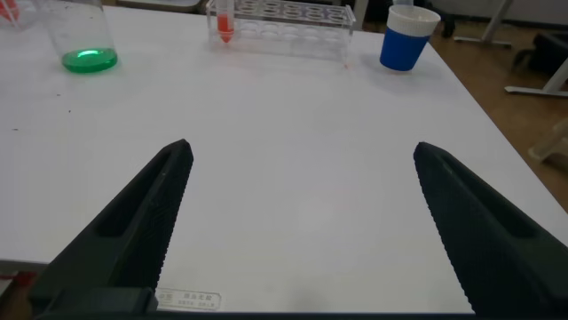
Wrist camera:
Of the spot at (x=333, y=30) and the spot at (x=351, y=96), the spot at (x=333, y=30) is higher.
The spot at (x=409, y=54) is 3.8 cm above the tabletop.
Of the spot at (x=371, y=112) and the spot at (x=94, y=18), the spot at (x=94, y=18) is higher.
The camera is 22.6 cm above the tabletop.
